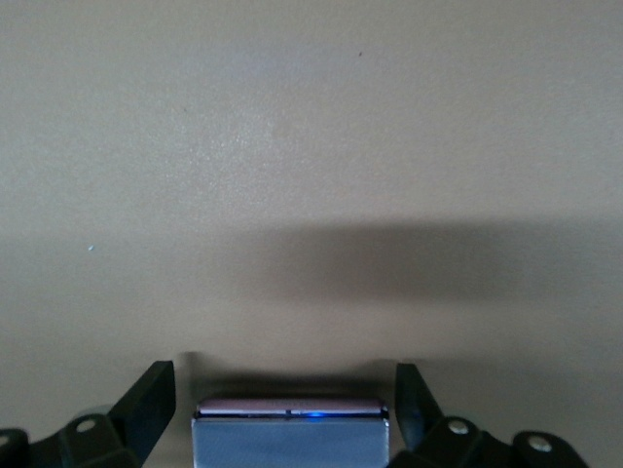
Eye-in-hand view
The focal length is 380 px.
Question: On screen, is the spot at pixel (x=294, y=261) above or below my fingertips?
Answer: above

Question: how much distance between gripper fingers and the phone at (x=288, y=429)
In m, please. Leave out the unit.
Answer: 0.029

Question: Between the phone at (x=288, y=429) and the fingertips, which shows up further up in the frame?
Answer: the fingertips

